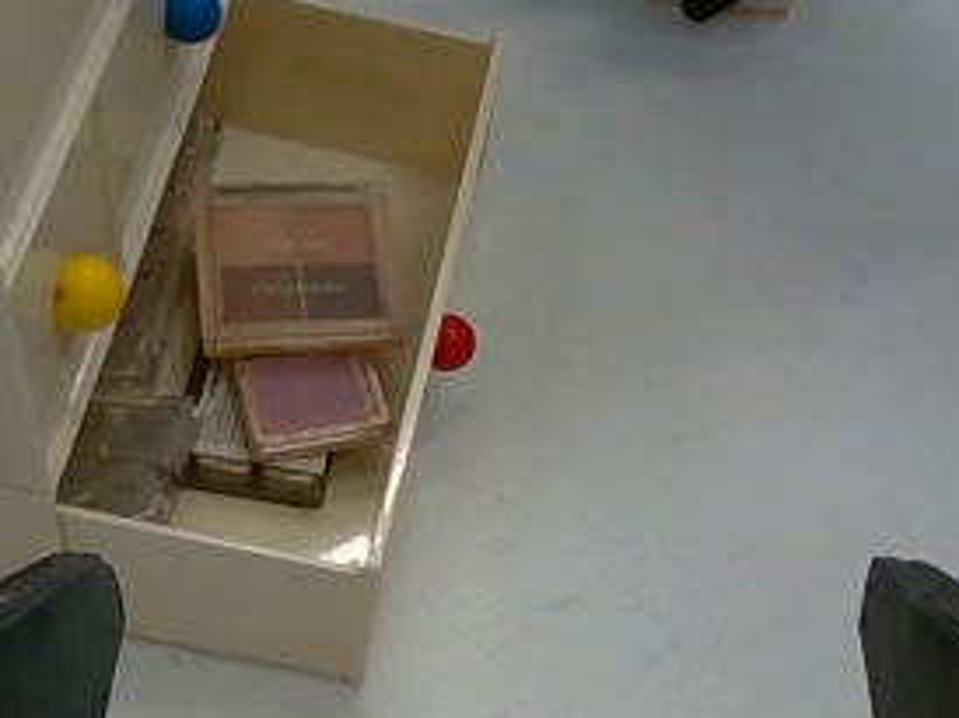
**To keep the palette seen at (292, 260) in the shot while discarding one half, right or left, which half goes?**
right

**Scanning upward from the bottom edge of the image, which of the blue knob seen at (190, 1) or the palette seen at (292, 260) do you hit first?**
the palette

